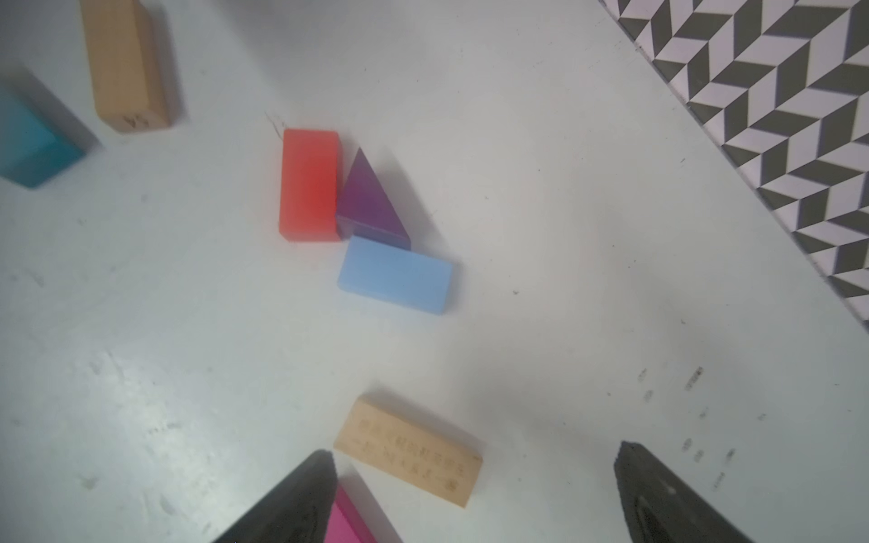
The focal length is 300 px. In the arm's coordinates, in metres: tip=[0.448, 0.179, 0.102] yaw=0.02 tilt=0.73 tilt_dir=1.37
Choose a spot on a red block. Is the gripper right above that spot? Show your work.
Red block: pixel (312, 148)
Going straight down, the gripper lands at: (420, 409)
Offset right in the image ≈ -0.067 m
Offset up in the image ≈ 0.132 m
Image right, in the arm's axes = (cos(yaw), sin(yaw)) = (cos(0.02), sin(0.02)) = (1.000, 0.020)
Image up, in the arm's axes = (-sin(yaw), cos(yaw)) = (-0.020, 1.000)
Move = offset right · image right + offset up · image up = -0.067 · (1.000, 0.020) + 0.132 · (-0.020, 1.000) = (-0.070, 0.131) m
Goal = tip + move = (0.448, 0.179) + (-0.070, 0.131) = (0.378, 0.310) m
Distance to move = √((-0.070)² + 0.131²) = 0.149 m
Lined up (within 0.02 m)? 0.149 ≥ 0.02, so no
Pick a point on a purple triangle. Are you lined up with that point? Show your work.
Purple triangle: pixel (366, 216)
Going straight down, the gripper lands at: (420, 409)
Offset right in the image ≈ -0.034 m
Offset up in the image ≈ 0.094 m
Image right, in the arm's axes = (cos(yaw), sin(yaw)) = (cos(0.02), sin(0.02)) = (1.000, 0.020)
Image up, in the arm's axes = (-sin(yaw), cos(yaw)) = (-0.020, 1.000)
Move = offset right · image right + offset up · image up = -0.034 · (1.000, 0.020) + 0.094 · (-0.020, 1.000) = (-0.036, 0.093) m
Goal = tip + move = (0.448, 0.179) + (-0.036, 0.093) = (0.412, 0.272) m
Distance to move = √((-0.036)² + 0.093²) = 0.100 m
Lined up (within 0.02 m)? 0.100 ≥ 0.02, so no
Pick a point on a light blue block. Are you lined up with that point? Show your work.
Light blue block: pixel (384, 272)
Going straight down, the gripper lands at: (420, 409)
Offset right in the image ≈ -0.024 m
Offset up in the image ≈ 0.068 m
Image right, in the arm's axes = (cos(yaw), sin(yaw)) = (cos(0.02), sin(0.02)) = (1.000, 0.020)
Image up, in the arm's axes = (-sin(yaw), cos(yaw)) = (-0.020, 1.000)
Move = offset right · image right + offset up · image up = -0.024 · (1.000, 0.020) + 0.068 · (-0.020, 1.000) = (-0.025, 0.068) m
Goal = tip + move = (0.448, 0.179) + (-0.025, 0.068) = (0.423, 0.247) m
Distance to move = √((-0.025)² + 0.068²) = 0.072 m
Lined up (within 0.02 m)? 0.072 ≥ 0.02, so no
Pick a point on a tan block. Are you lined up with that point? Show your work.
Tan block: pixel (378, 438)
Going straight down, the gripper lands at: (420, 409)
Offset right in the image ≈ -0.022 m
Offset up in the image ≈ -0.011 m
Image right, in the arm's axes = (cos(yaw), sin(yaw)) = (cos(0.02), sin(0.02)) = (1.000, 0.020)
Image up, in the arm's axes = (-sin(yaw), cos(yaw)) = (-0.020, 1.000)
Move = offset right · image right + offset up · image up = -0.022 · (1.000, 0.020) + (-0.011) · (-0.020, 1.000) = (-0.022, -0.011) m
Goal = tip + move = (0.448, 0.179) + (-0.022, -0.011) = (0.426, 0.168) m
Distance to move = √((-0.022)² + (-0.011)²) = 0.025 m
Lined up (within 0.02 m)? 0.025 ≥ 0.02, so no
